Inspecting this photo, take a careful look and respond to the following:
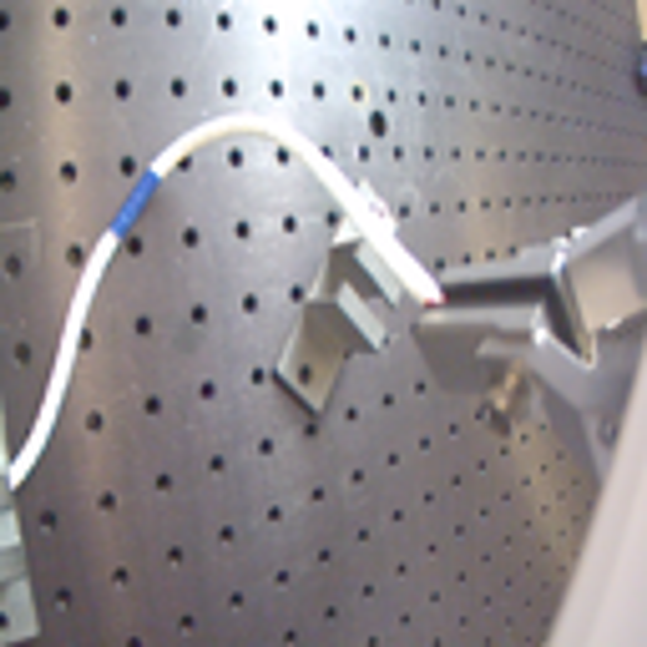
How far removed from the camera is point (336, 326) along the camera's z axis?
0.793 feet

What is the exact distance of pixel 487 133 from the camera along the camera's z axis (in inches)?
13.00

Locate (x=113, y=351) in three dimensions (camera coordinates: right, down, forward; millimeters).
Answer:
(-83, 7, 196)

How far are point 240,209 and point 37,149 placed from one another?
0.089 meters

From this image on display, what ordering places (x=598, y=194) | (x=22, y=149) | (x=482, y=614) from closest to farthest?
(x=22, y=149) < (x=482, y=614) < (x=598, y=194)

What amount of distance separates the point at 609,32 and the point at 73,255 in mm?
510

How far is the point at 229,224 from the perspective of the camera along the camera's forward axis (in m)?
0.225

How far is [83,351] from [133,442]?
3.4cm

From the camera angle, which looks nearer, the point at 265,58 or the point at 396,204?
the point at 265,58

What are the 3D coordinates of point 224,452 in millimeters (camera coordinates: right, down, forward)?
(-44, 40, 223)

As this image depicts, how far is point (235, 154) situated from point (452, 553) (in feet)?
0.703

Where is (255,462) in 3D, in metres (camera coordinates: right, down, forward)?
(-0.032, 0.045, 0.232)

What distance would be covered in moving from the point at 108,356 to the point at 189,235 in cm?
5.7

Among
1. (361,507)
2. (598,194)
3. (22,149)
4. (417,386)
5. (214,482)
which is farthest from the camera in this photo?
(598,194)

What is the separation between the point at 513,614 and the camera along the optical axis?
34.8 centimetres

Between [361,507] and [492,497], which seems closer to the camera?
[361,507]

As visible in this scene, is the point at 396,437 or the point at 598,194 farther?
the point at 598,194

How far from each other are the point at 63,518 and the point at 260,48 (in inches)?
6.93

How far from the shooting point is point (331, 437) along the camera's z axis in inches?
10.08

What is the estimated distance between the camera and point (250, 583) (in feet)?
0.752

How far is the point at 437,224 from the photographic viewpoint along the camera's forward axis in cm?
30.0

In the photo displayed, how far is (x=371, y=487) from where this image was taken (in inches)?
10.64

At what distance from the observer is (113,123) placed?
0.195 m
